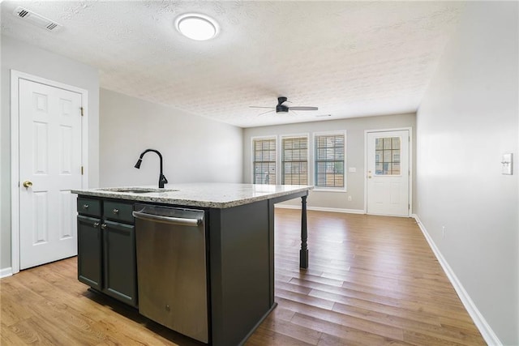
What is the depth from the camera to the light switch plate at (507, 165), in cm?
131.8
